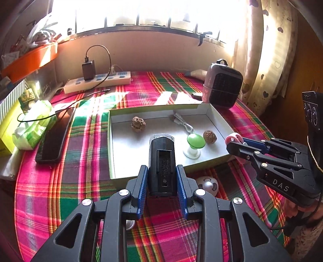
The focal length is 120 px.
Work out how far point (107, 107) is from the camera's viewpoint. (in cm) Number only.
28.8
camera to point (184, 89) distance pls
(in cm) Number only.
41.4
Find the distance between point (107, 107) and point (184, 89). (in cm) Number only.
27.0
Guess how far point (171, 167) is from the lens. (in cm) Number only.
10.9
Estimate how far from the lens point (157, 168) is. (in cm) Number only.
10.7
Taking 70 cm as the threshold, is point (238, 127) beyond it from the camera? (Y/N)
N.
